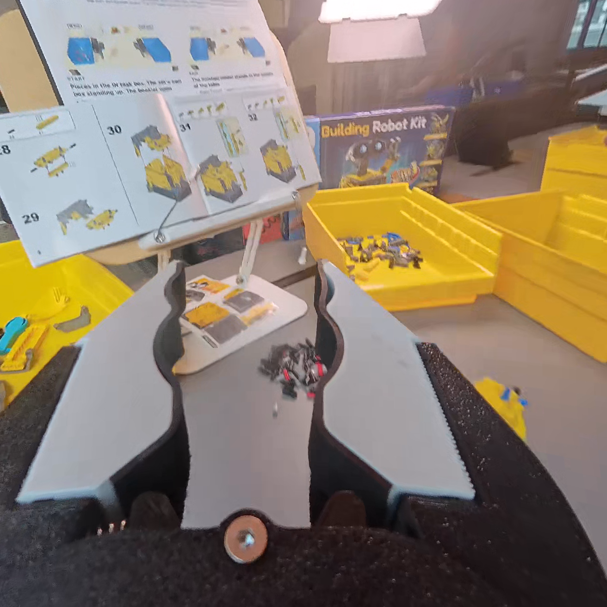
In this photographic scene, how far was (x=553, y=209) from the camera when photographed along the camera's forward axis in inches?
27.03

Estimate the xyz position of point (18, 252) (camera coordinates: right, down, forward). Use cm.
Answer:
(-37.9, -6.6, 44.6)

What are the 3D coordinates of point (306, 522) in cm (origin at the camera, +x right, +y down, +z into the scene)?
(-0.1, 17.1, 29.2)

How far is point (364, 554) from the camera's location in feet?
0.170

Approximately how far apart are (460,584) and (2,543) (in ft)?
0.210

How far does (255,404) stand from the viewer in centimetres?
39.2

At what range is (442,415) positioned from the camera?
0.080 meters

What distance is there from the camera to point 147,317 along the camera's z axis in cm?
9.8

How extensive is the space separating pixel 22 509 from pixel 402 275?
0.618 m

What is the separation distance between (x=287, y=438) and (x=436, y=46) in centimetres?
73.8

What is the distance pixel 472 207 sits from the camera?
63.9 centimetres

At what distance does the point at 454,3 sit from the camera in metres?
0.683

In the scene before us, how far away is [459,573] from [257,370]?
1.295 ft

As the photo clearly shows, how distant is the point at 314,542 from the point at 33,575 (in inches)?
1.48

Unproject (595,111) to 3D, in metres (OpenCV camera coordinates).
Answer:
(0.191, -0.127, 0.278)

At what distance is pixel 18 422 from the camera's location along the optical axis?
0.217 feet

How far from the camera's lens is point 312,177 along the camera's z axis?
506 mm
